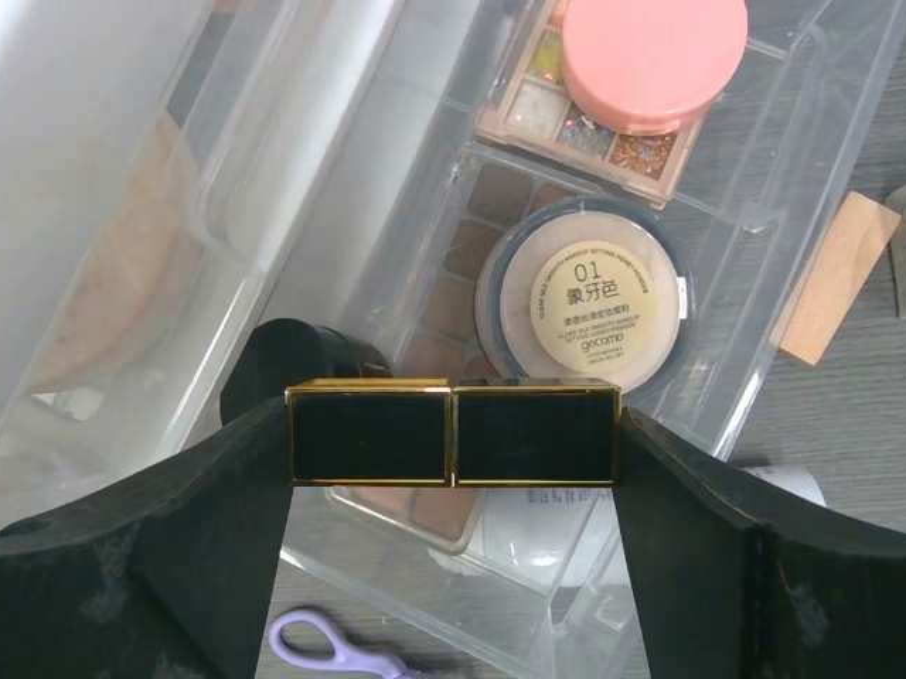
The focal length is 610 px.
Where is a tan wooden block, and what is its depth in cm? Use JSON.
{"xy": [862, 227], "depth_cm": 25.8}
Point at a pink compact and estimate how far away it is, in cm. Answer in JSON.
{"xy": [654, 50], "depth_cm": 18.2}
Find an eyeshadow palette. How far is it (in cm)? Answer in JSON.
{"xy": [528, 119], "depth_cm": 20.8}
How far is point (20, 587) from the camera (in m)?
0.055
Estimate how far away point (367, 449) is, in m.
0.134
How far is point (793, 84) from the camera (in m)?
0.217
